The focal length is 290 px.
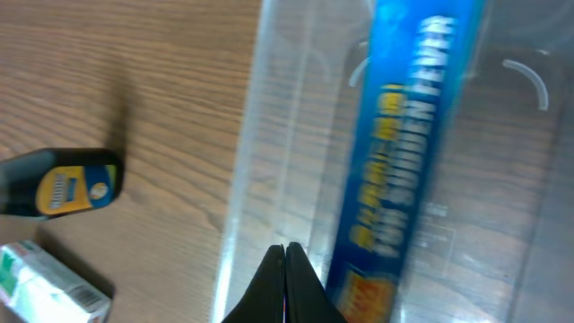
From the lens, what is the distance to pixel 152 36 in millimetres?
236

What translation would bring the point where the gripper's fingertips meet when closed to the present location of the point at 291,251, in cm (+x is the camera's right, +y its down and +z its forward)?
(0.2, -0.8, -1.0)

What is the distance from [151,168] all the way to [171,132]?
0.121ft

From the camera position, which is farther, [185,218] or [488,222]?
[185,218]

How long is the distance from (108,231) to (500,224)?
29.7 centimetres

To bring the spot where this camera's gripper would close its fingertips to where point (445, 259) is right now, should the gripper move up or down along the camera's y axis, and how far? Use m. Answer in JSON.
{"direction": "down", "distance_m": 0.022}

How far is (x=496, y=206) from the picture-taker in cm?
15.6

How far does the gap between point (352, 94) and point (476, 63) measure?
0.07 metres

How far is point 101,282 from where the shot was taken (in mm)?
268

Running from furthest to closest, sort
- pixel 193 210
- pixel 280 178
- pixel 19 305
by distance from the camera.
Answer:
pixel 19 305
pixel 193 210
pixel 280 178

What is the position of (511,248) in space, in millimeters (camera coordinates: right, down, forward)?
(122, 48, 154)

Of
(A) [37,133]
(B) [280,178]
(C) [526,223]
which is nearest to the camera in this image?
(C) [526,223]

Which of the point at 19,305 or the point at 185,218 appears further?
the point at 19,305

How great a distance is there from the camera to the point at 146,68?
240 mm

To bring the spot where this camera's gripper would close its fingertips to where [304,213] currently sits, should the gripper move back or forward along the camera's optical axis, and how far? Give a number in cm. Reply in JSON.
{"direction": "forward", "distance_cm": 10.1}

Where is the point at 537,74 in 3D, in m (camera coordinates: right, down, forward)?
(0.130, -0.044, 0.148)

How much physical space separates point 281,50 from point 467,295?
0.19 metres

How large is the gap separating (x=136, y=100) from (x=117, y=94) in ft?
0.07

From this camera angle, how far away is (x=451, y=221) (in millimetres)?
164

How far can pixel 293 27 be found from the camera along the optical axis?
19.4cm

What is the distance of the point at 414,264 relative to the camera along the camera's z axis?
0.17 meters

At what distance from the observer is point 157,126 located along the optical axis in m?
0.24

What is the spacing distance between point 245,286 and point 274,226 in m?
0.05

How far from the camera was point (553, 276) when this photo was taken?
5.91 inches

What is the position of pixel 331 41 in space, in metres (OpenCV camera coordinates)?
(0.030, -0.076, 0.185)

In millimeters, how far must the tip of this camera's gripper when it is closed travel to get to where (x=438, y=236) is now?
114

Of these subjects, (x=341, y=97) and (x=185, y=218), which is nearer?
(x=341, y=97)
